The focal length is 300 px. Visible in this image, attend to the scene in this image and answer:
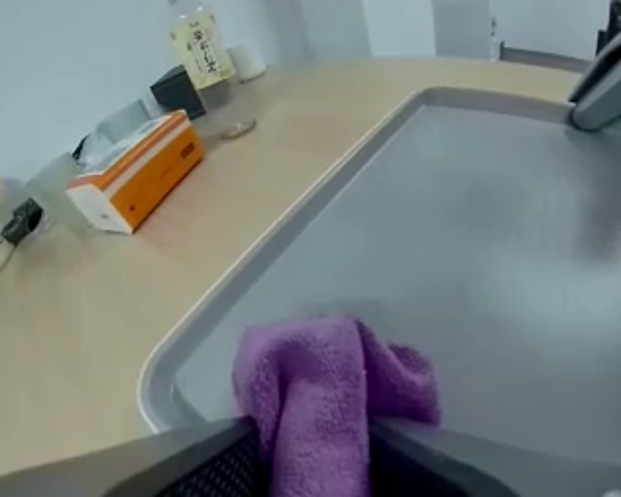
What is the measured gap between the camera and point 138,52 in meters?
0.62

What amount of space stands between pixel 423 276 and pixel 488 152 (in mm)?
143

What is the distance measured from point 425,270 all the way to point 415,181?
0.09m

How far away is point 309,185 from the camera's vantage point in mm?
275

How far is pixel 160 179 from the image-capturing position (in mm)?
330

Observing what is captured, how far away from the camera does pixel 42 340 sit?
22.9cm

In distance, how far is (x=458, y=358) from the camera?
0.12 meters

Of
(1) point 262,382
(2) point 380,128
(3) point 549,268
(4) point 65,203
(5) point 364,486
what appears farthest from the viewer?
(4) point 65,203

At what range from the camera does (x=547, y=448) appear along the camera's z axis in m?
0.08

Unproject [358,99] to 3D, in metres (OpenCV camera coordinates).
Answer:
(0.069, -0.218, 0.410)

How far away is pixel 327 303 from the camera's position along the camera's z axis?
0.16 m

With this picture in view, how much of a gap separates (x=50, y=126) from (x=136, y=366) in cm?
68.0

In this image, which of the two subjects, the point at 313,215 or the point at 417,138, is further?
the point at 417,138

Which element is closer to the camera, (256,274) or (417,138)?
(256,274)

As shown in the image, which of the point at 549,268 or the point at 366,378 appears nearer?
the point at 366,378

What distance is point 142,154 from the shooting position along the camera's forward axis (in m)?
0.30

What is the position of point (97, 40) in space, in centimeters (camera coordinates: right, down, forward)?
(-48.9, -49.7, 53.3)

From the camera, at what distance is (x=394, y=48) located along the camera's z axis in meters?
1.01

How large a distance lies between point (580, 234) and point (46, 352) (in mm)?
435

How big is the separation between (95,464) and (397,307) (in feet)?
0.46

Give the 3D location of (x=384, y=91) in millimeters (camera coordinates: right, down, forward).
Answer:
(108, -234, 411)

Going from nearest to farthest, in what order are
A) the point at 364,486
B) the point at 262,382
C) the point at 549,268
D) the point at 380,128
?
the point at 364,486 < the point at 262,382 < the point at 549,268 < the point at 380,128

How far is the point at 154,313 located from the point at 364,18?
104.6cm
